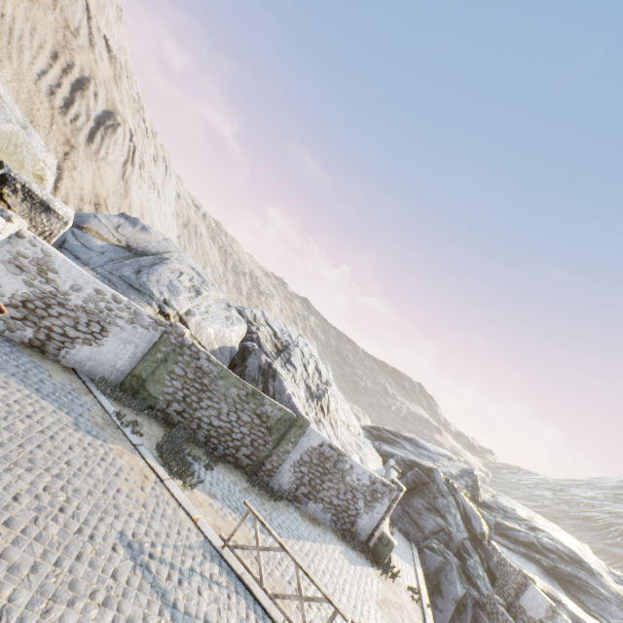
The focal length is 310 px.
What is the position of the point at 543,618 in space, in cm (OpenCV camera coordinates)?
(1191, 1576, 1598)

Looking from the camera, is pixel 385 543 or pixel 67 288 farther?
pixel 385 543

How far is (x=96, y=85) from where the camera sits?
1310 inches

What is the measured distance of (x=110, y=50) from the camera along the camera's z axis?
40.4 m

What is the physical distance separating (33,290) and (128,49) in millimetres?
73317

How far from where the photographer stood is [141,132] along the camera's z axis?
144 feet

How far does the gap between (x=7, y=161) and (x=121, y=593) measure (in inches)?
554

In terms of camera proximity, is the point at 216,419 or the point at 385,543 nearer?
the point at 216,419

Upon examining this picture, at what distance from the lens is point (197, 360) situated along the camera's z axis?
39.8ft

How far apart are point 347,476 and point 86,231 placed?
16.0m

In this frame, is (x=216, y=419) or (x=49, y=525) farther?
(x=216, y=419)

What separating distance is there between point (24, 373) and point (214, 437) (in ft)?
21.1

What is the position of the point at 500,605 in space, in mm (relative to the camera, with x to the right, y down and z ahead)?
(10485, 16307, 17250)

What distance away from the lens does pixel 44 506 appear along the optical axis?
5863 mm

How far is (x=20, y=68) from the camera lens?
25500 millimetres

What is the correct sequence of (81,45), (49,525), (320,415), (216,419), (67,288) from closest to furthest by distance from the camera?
(49,525), (67,288), (216,419), (320,415), (81,45)

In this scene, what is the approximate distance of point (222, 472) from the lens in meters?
11.5

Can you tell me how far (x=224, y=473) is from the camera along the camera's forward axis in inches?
456

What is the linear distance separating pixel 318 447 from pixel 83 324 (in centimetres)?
1018

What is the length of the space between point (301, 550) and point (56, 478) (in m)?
7.84

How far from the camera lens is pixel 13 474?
6.00m

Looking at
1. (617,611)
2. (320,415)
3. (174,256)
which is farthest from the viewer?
(617,611)

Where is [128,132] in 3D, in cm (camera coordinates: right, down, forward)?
(-2086, -2041, 3559)
